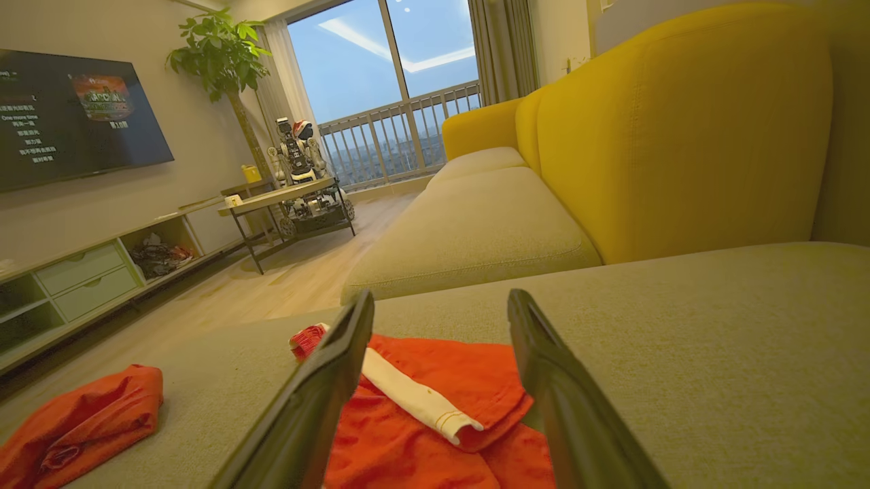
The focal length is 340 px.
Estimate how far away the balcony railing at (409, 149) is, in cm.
319.2
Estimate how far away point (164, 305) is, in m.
1.96
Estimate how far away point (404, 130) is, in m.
3.29
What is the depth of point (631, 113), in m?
0.47
